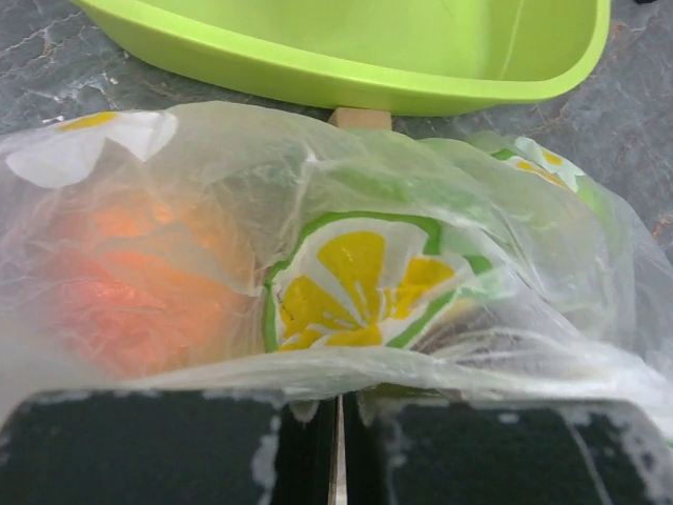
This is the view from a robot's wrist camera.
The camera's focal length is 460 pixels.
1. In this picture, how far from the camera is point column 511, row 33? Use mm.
About 281 mm from the camera.
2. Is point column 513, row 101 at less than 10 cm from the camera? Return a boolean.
False
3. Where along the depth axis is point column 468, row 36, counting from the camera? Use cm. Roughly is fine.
About 29 cm from the camera.
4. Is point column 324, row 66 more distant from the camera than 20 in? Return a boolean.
False
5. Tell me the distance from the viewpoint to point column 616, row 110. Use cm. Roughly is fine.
The depth is 33 cm.
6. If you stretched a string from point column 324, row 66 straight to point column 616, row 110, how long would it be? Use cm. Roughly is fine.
~26 cm
